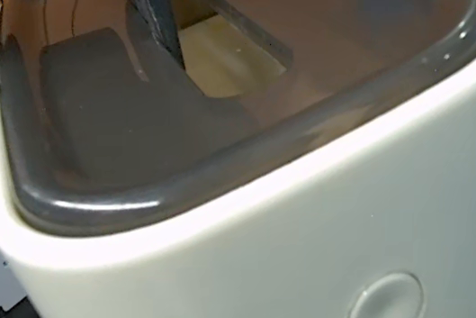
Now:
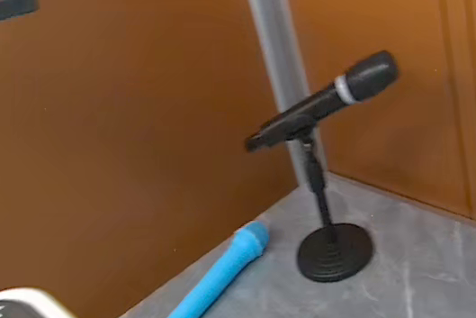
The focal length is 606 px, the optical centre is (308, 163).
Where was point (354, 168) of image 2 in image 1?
out of view
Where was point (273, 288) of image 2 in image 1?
hidden
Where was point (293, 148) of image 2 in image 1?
hidden
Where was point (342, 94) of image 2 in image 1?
out of view
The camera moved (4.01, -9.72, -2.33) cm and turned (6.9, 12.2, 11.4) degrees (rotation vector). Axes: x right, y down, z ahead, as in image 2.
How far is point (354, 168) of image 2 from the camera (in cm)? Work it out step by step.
Same point in image 1: out of view, so can't triangulate
Depth by eye ≈ 108.1 cm
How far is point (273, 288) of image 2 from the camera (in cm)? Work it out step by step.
Same point in image 1: hidden, so can't triangulate
Depth by eye ≈ 86.1 cm
